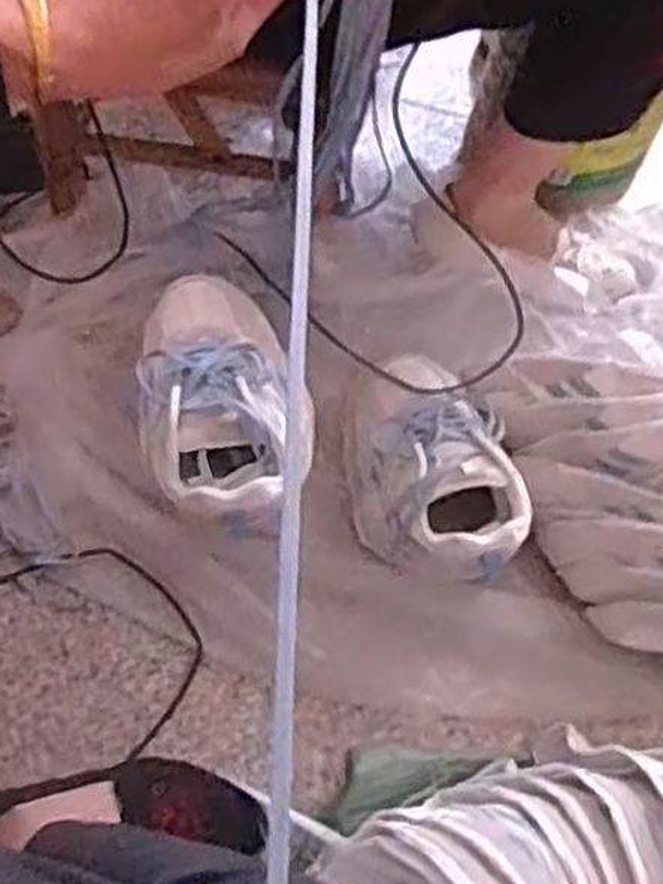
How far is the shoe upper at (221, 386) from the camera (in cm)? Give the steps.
Endpoints: (213, 276), (208, 521)
True size ≈ 21.1 cm
Apparent size = √((213 − 208)² + (521 − 276)²) = 245 px
Focal length ≈ 1020 px
Distance from the camera = focal length × true size ÷ apparent size = 1020 × 21.1 ÷ 245 = 87.8 cm
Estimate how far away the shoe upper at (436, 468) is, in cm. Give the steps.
Endpoints: (428, 358), (429, 575)
True size ≈ 20.6 cm
Apparent size = √((429 − 428)² + (575 − 358)²) = 217 px
Distance from the camera = focal length × true size ÷ apparent size = 1020 × 20.6 ÷ 217 = 96.8 cm
